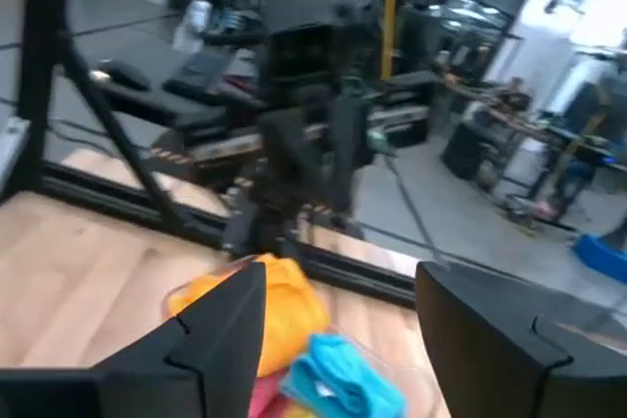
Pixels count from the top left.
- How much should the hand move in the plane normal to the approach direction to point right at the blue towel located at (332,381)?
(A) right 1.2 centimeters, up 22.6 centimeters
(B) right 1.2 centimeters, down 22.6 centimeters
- (B)
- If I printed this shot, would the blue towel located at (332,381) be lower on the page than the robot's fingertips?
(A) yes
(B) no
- (A)
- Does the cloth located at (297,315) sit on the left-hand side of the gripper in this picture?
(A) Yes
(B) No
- (A)
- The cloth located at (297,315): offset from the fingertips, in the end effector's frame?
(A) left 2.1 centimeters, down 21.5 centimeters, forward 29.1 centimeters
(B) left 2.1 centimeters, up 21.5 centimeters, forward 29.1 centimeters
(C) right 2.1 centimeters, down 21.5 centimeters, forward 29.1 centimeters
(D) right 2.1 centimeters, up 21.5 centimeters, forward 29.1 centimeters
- (A)
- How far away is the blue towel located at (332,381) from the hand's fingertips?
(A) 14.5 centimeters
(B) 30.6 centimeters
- (B)
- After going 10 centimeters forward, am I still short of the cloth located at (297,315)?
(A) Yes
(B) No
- (A)
